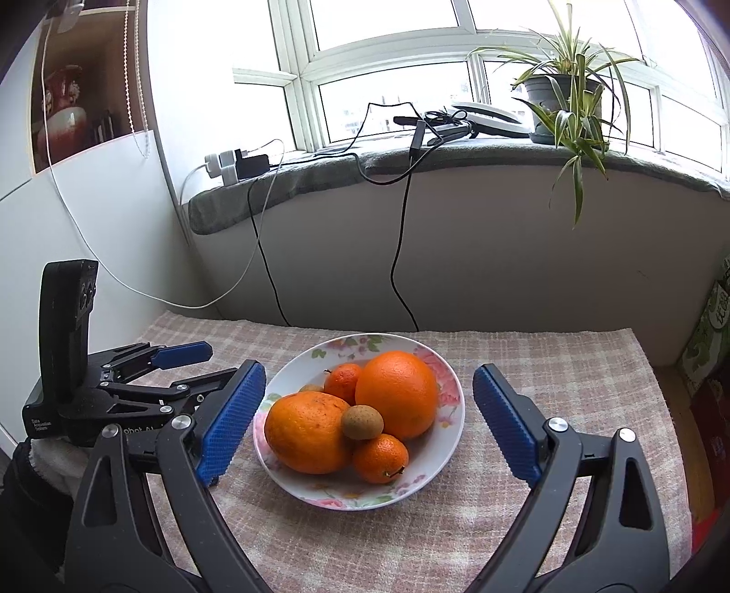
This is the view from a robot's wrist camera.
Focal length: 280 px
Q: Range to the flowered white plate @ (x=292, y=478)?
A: roughly 16.7 cm
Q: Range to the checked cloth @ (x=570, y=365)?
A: roughly 22.9 cm
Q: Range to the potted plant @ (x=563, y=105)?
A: roughly 19.7 cm
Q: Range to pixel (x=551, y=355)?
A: roughly 24.8 cm
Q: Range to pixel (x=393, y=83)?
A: roughly 90.8 cm
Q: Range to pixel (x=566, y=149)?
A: roughly 27.1 cm
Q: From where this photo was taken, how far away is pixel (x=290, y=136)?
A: roughly 102.5 cm
